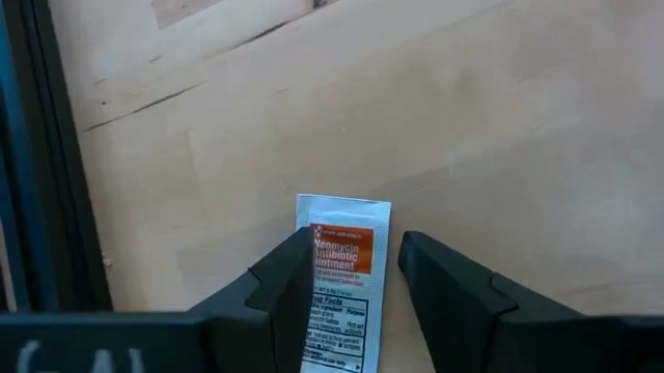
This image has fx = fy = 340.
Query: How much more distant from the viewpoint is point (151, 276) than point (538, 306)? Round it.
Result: 6cm.
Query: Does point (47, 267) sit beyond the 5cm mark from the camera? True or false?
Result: True.
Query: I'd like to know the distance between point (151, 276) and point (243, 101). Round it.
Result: 7cm.
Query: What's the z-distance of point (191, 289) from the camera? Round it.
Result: 12cm.
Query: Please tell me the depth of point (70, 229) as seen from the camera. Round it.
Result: 12cm.
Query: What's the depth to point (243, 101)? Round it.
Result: 12cm.
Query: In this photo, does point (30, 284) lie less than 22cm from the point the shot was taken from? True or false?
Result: True.
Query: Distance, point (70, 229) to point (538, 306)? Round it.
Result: 15cm.
